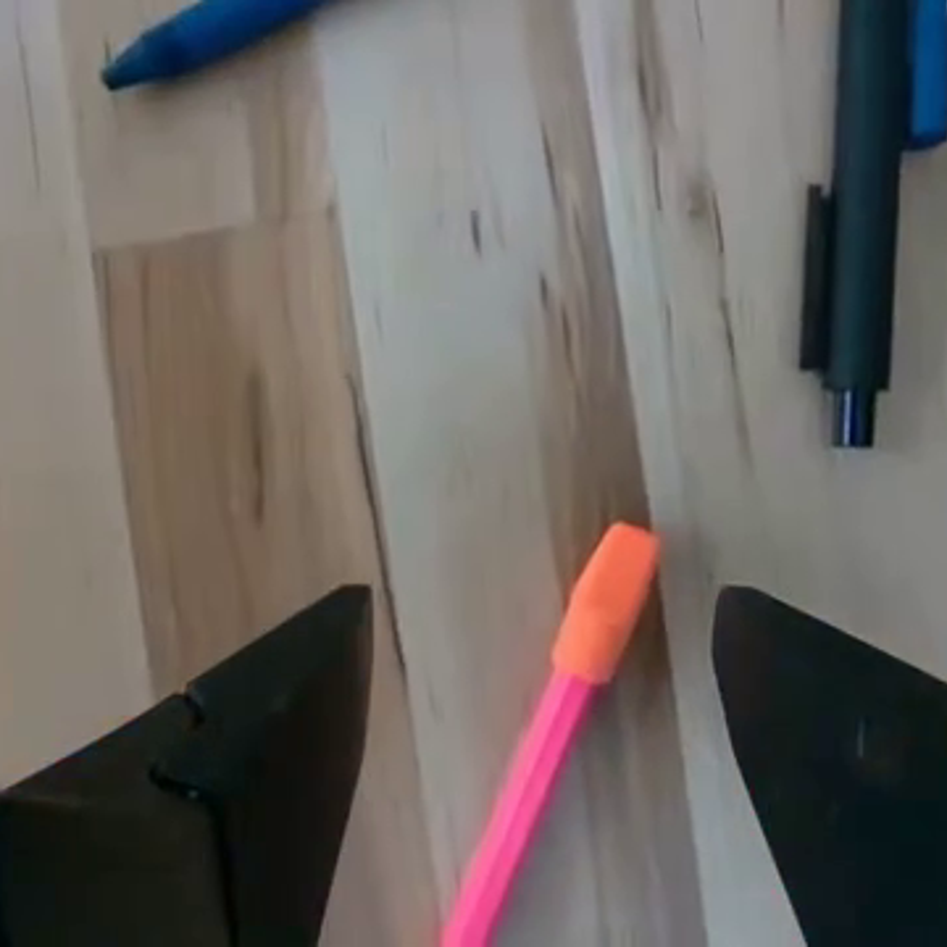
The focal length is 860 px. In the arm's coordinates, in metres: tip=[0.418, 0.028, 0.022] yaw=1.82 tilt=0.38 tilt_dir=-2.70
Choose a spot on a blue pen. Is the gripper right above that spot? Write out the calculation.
Blue pen: pixel (188, 53)
Spot straight below the gripper: (559, 603)
Offset right in the picture ≈ -0.063 m
Offset up in the picture ≈ 0.094 m
Picture right, in the arm's axes = (cos(yaw), sin(yaw)) = (cos(1.82), sin(1.82)) = (-0.247, 0.969)
Picture up, in the arm's axes = (-sin(yaw), cos(yaw)) = (-0.969, -0.247)
Move = offset right · picture right + offset up · picture up = -0.063 · (-0.247, 0.969) + 0.094 · (-0.969, -0.247) = (-0.076, -0.084) m
New position = tip + move = (0.418, 0.028) + (-0.076, -0.084) = (0.342, -0.056) m
Distance to move = √((-0.076)² + (-0.084)²) = 0.113 m
Lined up (within 0.02 m)? 0.113 ≥ 0.02, so no
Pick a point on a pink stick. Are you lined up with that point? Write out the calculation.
Pink stick: pixel (543, 751)
Spot straight below the gripper: (559, 603)
Offset right in the picture ≈ -0.003 m
Offset up in the picture ≈ -0.024 m
Picture right, in the arm's axes = (cos(yaw), sin(yaw)) = (cos(1.82), sin(1.82)) = (-0.247, 0.969)
Picture up, in the arm's axes = (-sin(yaw), cos(yaw)) = (-0.969, -0.247)
Move = offset right · picture right + offset up · picture up = -0.003 · (-0.247, 0.969) + (-0.024) · (-0.969, -0.247) = (0.024, 0.003) m
New position = tip + move = (0.418, 0.028) + (0.024, 0.003) = (0.442, 0.031) m
Distance to move = √(0.024² + 0.003²) = 0.024 m
Lined up (within 0.02 m)? 0.024 ≥ 0.02, so no
